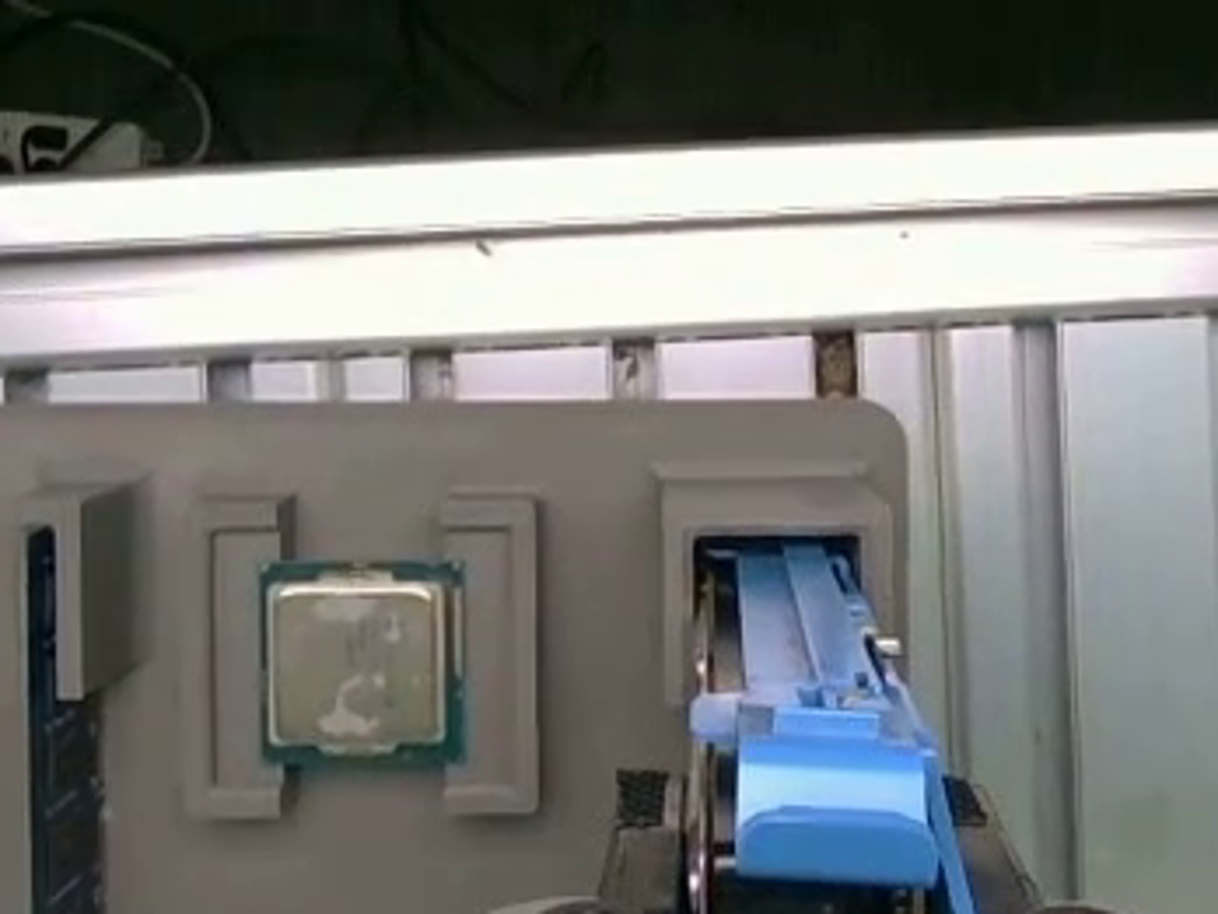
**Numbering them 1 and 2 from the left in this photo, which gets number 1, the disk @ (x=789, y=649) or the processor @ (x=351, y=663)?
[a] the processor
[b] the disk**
a

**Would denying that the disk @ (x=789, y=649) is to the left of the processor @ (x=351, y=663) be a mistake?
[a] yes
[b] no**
b

